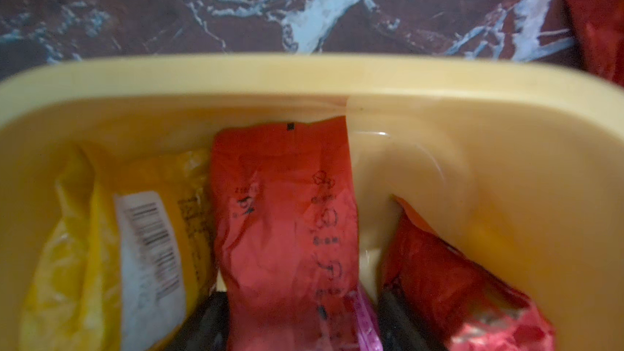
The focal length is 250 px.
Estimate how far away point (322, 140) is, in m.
0.09
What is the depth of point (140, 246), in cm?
6.3
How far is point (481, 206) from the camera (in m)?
0.10
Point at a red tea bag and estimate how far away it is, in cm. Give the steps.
Pixel: (285, 207)
Endpoints: (215, 256), (357, 248)
Span in pixels = sqrt((357 - 215)^2 + (256 - 248)^2) = 142 px
Actual span ≈ 4.9 cm
Distance from the camera = focal length * actual span / span in pixels = 250 * 4.9 / 142 = 8.6 cm
